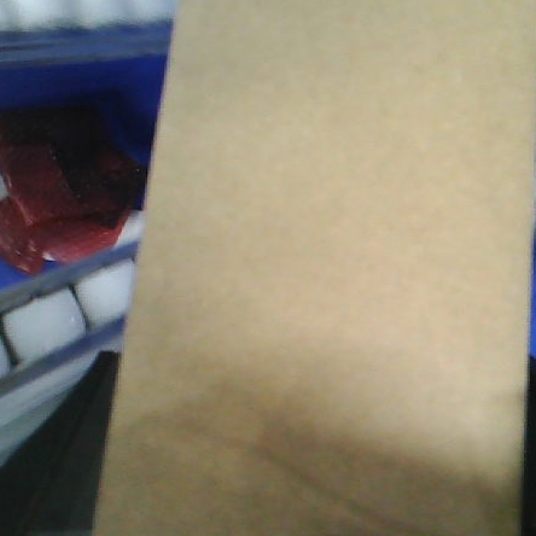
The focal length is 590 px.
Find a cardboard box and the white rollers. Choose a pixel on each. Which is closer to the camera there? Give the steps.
Cardboard box: pixel (338, 234), depth ≈ 8.7 cm
White rollers: pixel (30, 325), depth ≈ 29.3 cm
Comparison: 8.7 < 29.3
Answer: cardboard box
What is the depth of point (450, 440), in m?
0.081
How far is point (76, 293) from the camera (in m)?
0.341
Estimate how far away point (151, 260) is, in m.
0.089
